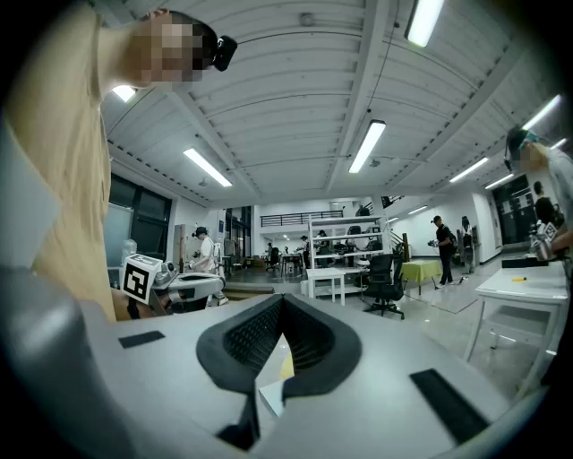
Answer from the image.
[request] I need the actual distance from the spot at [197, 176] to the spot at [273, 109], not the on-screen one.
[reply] 2.35 metres
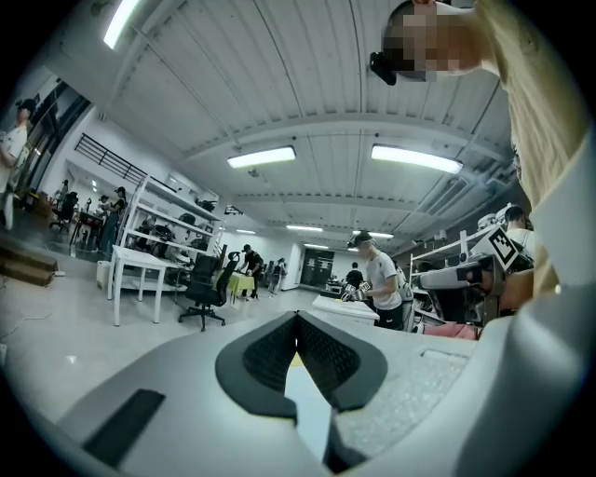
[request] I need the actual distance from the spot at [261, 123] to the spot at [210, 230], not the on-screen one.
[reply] 2.54 metres
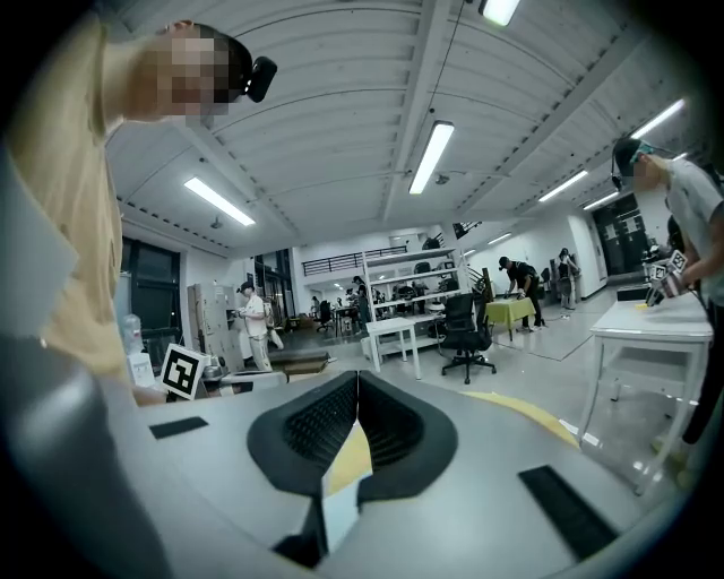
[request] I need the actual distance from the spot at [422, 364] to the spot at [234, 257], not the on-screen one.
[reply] 4.67 metres
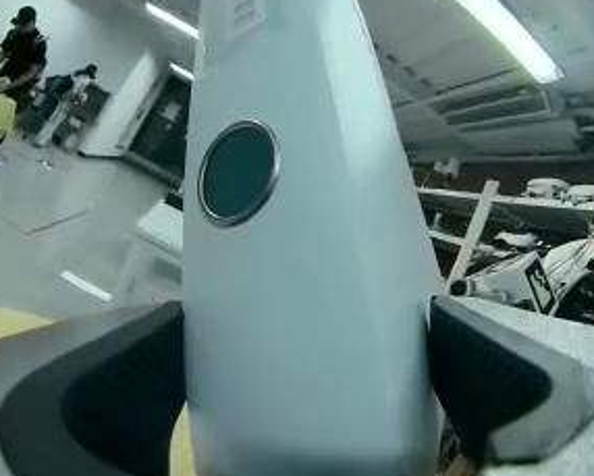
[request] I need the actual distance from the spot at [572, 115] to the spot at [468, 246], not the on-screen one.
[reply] 1.37 metres
